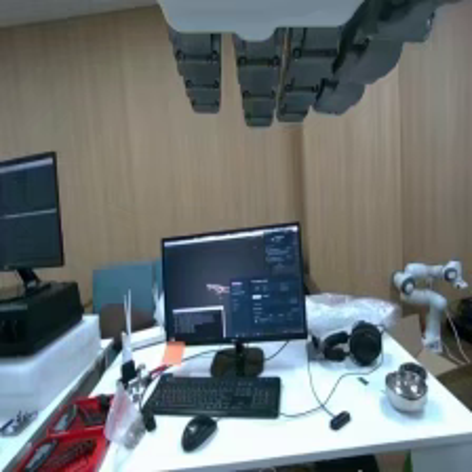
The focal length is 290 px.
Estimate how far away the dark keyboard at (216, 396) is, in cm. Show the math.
True size ≈ 43.1 cm
Edge pixels: (152, 395), (279, 398)
Apparent size = √((279 − 152)² + (398 − 395)²) = 127 px
Distance from the camera = focal length × true size / apparent size = 290 × 43.1 / 127 = 98.4 cm
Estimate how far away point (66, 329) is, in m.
1.190
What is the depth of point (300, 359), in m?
1.125
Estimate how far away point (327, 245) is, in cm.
266.4
